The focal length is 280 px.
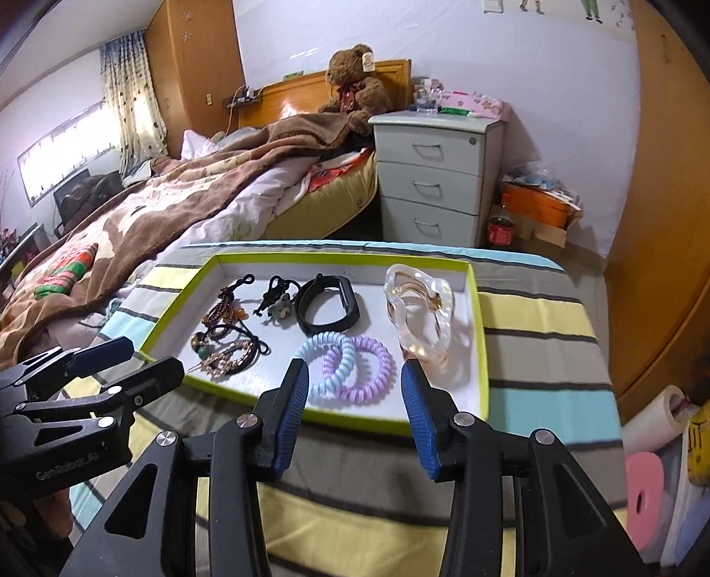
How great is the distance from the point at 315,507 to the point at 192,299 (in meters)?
0.23

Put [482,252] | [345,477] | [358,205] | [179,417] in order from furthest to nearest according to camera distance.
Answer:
[358,205] → [482,252] → [179,417] → [345,477]

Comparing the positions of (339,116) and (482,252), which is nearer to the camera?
(482,252)

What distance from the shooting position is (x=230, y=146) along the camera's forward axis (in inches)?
45.78

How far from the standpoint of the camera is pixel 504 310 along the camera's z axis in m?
0.23

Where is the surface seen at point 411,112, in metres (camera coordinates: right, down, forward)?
(0.216, -0.679, 0.903)

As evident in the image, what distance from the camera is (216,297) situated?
0.929 feet

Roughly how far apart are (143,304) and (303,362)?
32.4cm

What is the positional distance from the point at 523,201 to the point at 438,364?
3.268 feet

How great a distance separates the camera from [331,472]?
0.477ft

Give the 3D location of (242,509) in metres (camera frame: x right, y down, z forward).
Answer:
(-0.025, 0.048, 0.043)

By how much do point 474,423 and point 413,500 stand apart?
0.326 ft

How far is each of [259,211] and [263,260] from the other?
0.43 m

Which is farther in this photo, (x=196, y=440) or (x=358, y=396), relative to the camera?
(x=358, y=396)

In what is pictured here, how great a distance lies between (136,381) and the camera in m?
0.10

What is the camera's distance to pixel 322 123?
3.233ft

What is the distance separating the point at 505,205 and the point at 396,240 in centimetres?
45.6

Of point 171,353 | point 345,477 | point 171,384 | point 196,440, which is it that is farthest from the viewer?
point 171,353

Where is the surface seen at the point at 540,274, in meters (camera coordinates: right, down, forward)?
(0.206, -0.017, 0.260)

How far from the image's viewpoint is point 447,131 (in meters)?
0.72

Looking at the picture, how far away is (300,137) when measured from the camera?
897 mm

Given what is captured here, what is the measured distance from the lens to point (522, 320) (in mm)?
218

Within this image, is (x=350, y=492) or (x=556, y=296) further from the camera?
(x=556, y=296)
